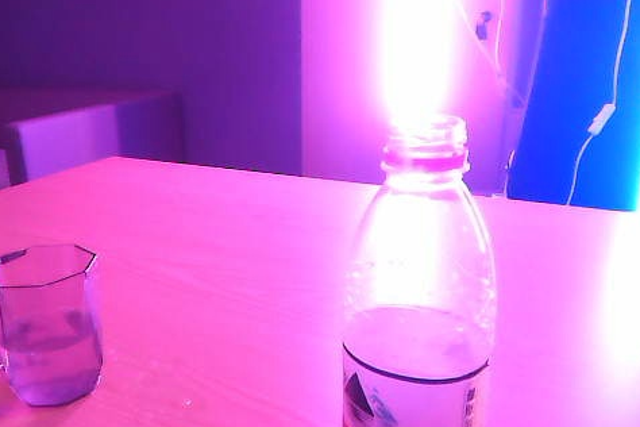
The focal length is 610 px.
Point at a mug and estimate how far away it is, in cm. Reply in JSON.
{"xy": [43, 322], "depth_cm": 42.4}
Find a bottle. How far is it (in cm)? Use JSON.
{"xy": [417, 349], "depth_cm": 25.0}
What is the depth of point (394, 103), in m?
1.539
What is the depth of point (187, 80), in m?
2.450
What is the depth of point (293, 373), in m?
0.483
